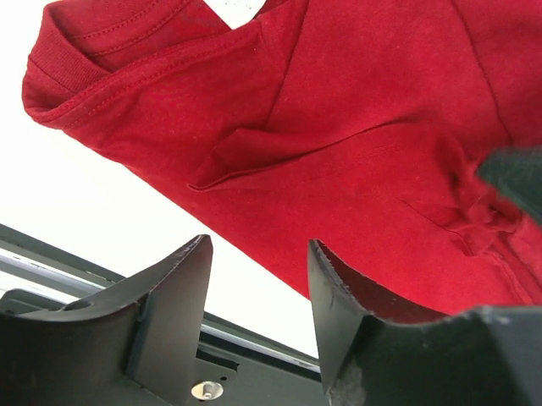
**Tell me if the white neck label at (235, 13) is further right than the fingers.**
no

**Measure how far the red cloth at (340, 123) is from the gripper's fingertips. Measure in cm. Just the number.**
9.0

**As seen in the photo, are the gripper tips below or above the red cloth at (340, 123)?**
below

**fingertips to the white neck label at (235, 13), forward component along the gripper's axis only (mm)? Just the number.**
95

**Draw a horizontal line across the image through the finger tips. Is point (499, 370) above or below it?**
below

